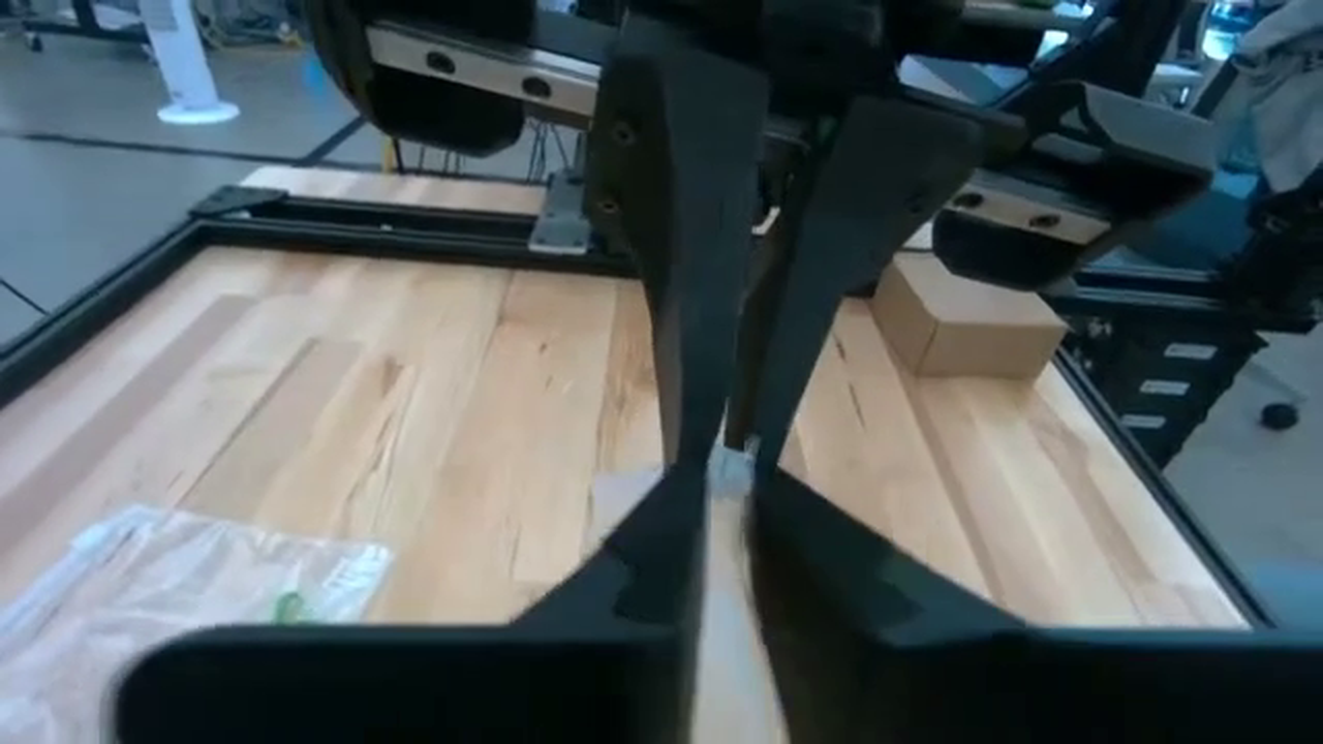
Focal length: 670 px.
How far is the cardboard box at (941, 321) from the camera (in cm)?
51.2
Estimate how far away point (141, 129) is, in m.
2.775
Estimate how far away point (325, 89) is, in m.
3.435
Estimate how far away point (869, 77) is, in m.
0.139
